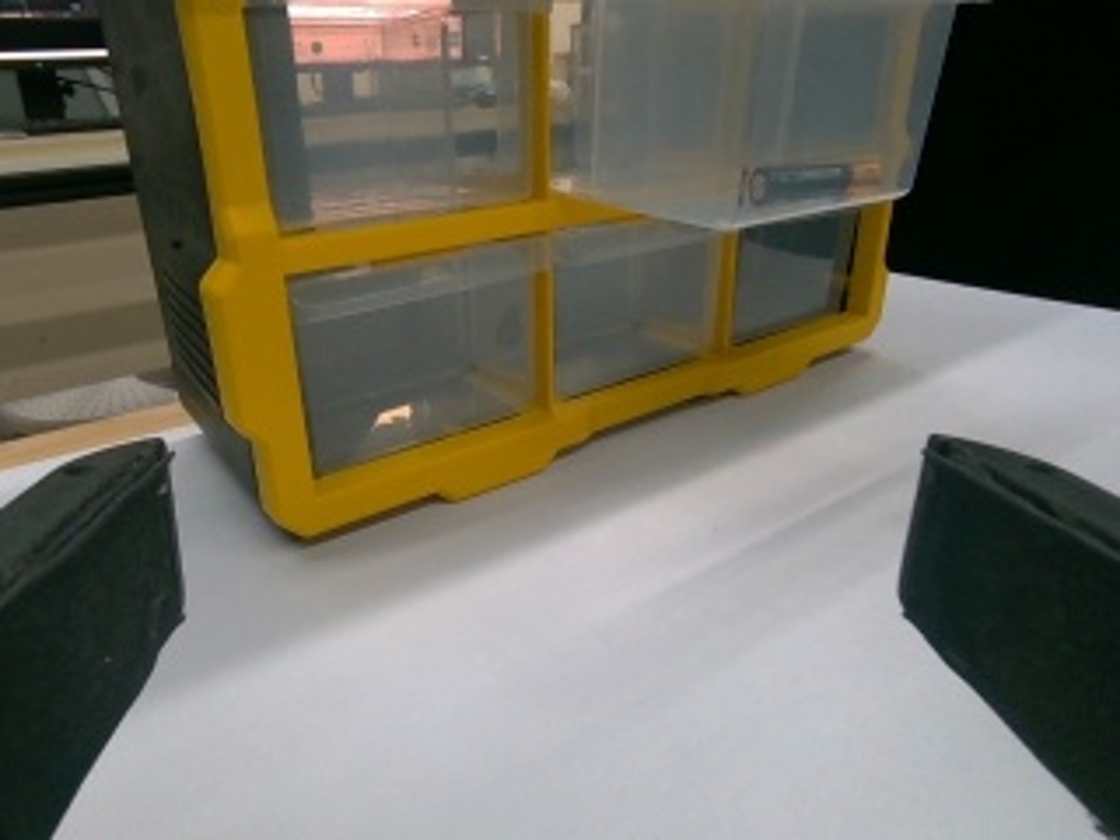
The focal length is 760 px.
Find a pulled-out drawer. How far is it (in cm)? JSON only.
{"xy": [747, 106], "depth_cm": 24.1}
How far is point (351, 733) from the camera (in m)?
0.22
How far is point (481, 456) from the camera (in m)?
0.33
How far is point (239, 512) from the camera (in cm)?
33.5
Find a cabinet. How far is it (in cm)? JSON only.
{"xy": [414, 278], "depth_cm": 28.8}
